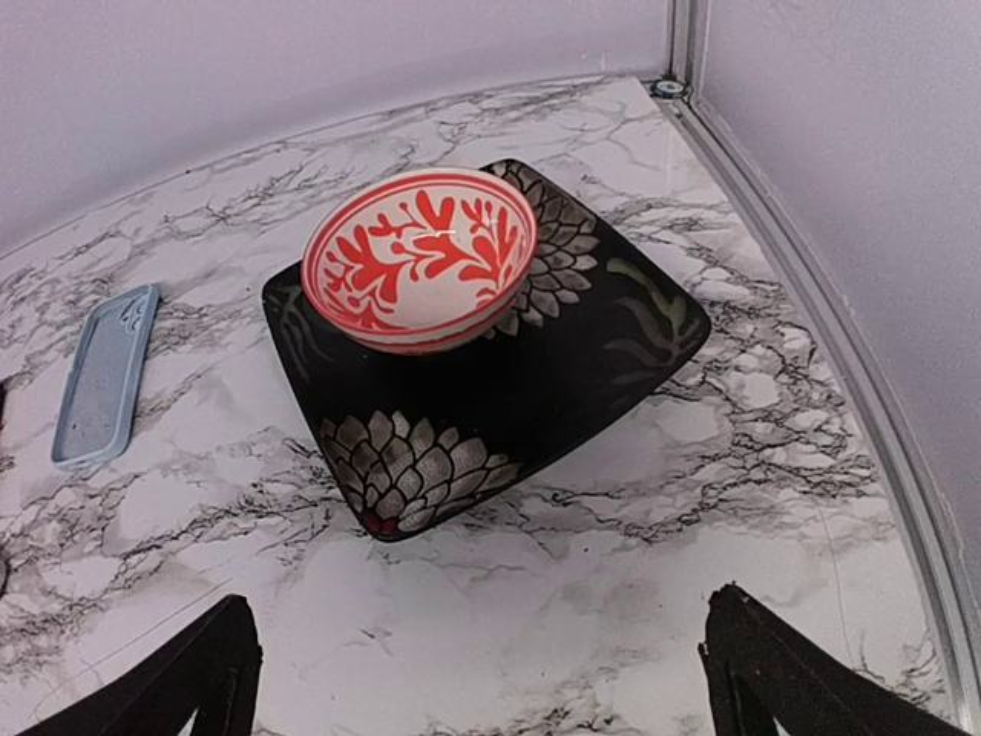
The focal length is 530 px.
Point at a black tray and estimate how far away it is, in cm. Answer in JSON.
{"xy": [423, 437], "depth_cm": 25.0}
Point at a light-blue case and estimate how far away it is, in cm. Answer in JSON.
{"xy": [94, 428], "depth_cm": 29.9}
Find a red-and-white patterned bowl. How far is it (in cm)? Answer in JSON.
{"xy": [420, 261], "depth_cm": 29.4}
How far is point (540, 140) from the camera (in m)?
0.395
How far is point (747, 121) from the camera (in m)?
0.402
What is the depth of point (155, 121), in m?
0.449
